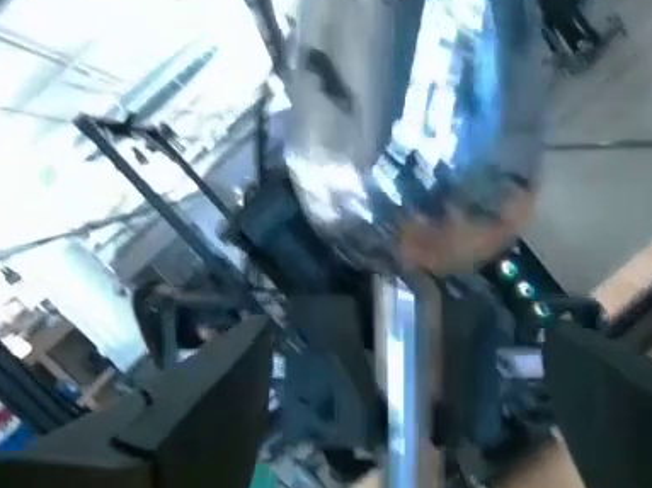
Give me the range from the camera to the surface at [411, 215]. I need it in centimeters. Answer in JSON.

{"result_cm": 13.7}

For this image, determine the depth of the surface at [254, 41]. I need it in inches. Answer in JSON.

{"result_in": 176.3}

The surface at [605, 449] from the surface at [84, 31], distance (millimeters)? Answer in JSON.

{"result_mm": 4265}

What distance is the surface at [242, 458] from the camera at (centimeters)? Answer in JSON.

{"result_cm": 8.8}

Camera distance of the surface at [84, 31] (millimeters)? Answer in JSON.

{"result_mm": 3753}

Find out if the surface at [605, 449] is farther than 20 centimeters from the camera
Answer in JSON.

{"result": false}

